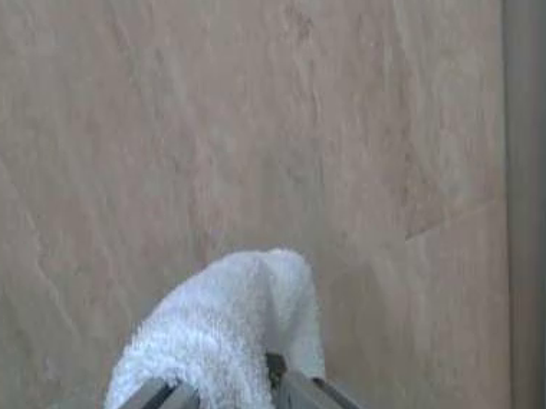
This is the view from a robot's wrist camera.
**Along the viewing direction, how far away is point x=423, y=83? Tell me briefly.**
From the lens, point x=423, y=83 is about 35.1 centimetres away.

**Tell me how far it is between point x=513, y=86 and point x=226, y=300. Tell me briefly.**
The 3D distance between point x=513, y=86 and point x=226, y=300 comes to 26.9 centimetres.

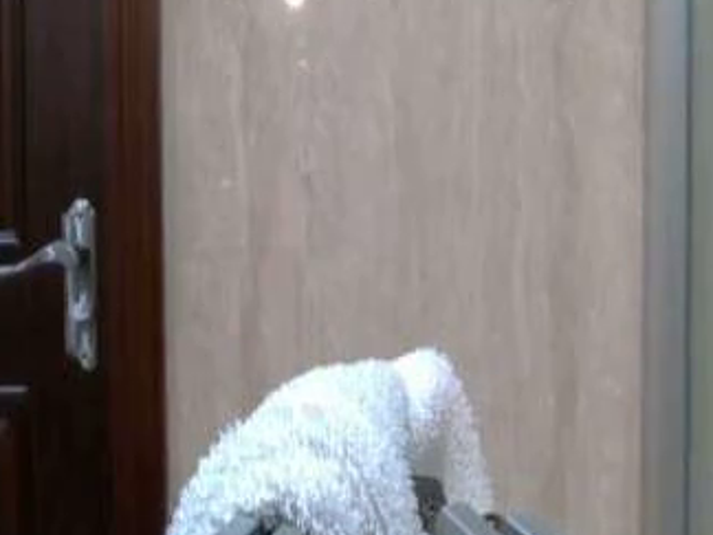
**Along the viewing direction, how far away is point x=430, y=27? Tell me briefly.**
From the lens, point x=430, y=27 is about 74.1 centimetres away.

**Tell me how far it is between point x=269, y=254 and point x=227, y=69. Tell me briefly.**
The 3D distance between point x=269, y=254 and point x=227, y=69 comes to 14.9 centimetres.

